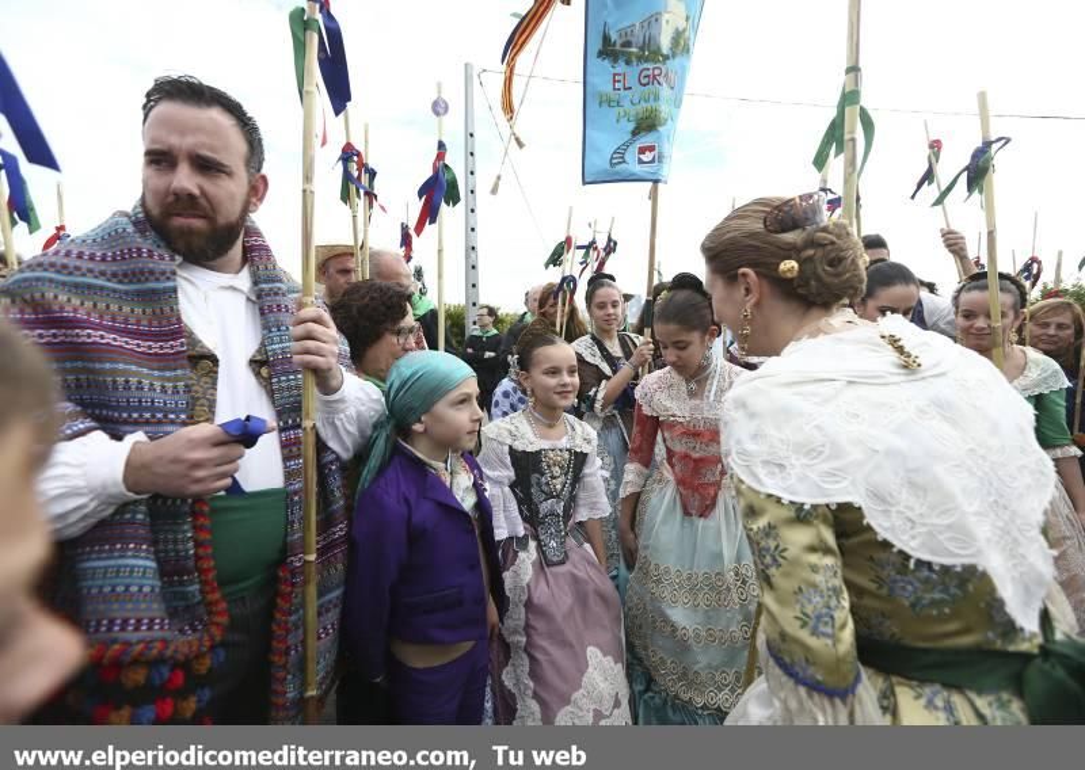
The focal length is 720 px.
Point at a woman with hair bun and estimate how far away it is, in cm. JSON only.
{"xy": [685, 529], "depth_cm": 179.6}
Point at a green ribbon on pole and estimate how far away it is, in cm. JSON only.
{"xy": [837, 129], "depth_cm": 143.8}
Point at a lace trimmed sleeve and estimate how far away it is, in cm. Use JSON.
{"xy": [639, 452], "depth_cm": 197.9}
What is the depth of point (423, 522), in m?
1.340
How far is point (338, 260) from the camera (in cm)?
239.4
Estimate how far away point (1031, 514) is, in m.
0.911
